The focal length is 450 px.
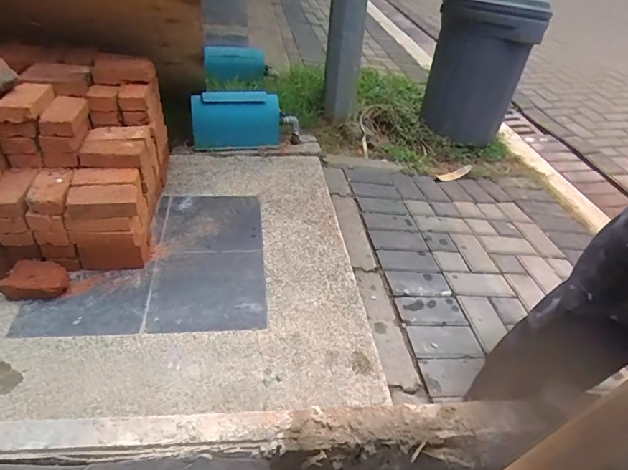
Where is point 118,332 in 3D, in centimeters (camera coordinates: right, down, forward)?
(-46.8, 23.2, 106.4)

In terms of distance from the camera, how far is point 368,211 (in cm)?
158.3

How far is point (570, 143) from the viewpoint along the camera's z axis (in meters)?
2.512

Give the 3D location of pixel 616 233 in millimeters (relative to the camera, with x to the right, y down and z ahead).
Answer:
(355, -2, 539)

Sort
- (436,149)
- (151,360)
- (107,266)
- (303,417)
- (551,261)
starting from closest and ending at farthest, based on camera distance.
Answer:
(303,417)
(151,360)
(107,266)
(551,261)
(436,149)

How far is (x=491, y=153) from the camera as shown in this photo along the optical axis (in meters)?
2.171

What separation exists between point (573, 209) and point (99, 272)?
1794 mm

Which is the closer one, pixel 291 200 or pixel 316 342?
pixel 316 342

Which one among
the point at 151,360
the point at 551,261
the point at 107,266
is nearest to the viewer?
the point at 151,360

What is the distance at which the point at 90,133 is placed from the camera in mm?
1231

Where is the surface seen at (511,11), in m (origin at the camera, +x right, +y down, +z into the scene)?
(0.878, -0.999, 2.032)

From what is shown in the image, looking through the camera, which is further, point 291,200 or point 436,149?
point 436,149

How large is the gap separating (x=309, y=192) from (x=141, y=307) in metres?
0.751

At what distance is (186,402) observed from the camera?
938 millimetres

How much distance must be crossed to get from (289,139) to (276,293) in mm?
981

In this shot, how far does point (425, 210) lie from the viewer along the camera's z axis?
5.472ft

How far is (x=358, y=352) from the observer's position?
1.081 meters

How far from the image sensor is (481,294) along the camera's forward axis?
1317 mm

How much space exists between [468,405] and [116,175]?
994 mm

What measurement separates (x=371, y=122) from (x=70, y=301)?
5.239 ft

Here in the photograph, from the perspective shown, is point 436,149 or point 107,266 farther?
point 436,149

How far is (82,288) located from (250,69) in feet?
5.358

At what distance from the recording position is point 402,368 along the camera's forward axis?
3.485ft
